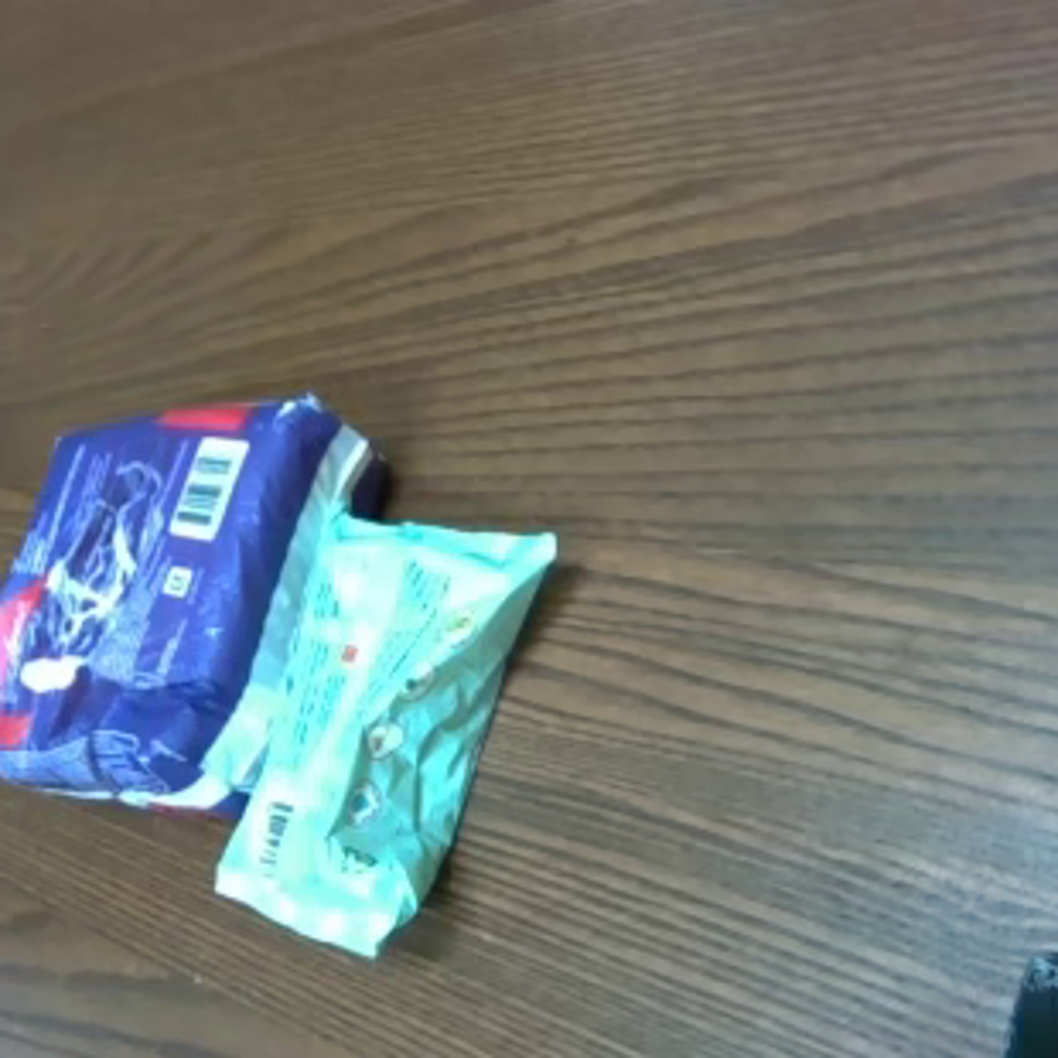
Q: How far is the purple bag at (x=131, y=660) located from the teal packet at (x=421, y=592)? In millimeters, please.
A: The teal packet at (x=421, y=592) lies at a distance from the purple bag at (x=131, y=660) of about 92 mm.
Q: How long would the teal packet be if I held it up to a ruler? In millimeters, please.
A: Along its longest axis, the teal packet measures 122 mm.
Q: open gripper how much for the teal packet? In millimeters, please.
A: The estimated width of the teal packet is 59 mm.
